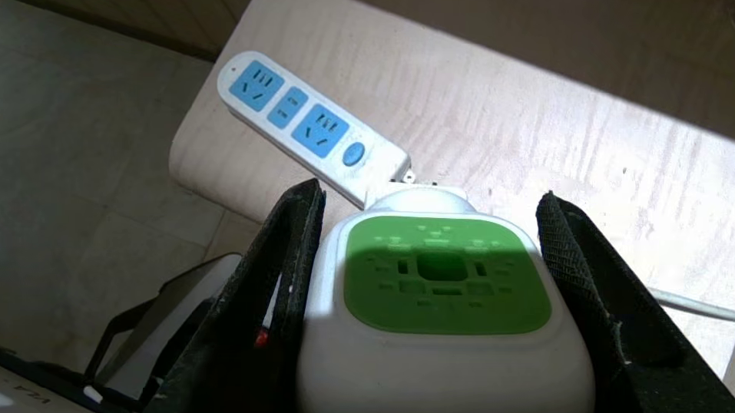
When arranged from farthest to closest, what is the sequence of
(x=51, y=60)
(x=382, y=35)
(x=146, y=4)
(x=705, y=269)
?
(x=51, y=60) → (x=146, y=4) → (x=382, y=35) → (x=705, y=269)

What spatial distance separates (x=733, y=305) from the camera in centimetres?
32.8

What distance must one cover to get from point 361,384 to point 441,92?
0.357 m

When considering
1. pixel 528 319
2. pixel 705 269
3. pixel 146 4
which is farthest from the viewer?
pixel 146 4

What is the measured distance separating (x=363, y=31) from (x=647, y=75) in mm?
233

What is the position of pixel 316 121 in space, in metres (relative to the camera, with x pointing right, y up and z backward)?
(-0.038, 0.063, -0.375)

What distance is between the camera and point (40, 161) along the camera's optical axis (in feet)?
4.135

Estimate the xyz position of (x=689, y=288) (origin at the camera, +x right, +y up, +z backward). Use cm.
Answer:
(22.8, -5.8, -33.5)

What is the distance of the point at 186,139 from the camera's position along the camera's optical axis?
0.419 meters

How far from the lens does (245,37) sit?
0.440m

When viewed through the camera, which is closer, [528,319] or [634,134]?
[528,319]

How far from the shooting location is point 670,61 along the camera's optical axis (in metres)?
0.382

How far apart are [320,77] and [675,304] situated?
32.2 cm

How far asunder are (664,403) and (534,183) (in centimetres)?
31.9

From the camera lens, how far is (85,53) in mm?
1310

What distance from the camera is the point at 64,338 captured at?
1149mm

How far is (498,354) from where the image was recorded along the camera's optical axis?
7.0 centimetres

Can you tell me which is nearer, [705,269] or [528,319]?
[528,319]

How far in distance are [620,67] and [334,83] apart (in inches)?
9.10

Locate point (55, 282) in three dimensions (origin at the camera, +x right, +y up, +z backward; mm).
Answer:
(-732, -179, -1182)

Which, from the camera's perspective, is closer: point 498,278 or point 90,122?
point 498,278

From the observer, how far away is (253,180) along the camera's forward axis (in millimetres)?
402

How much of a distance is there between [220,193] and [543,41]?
292mm
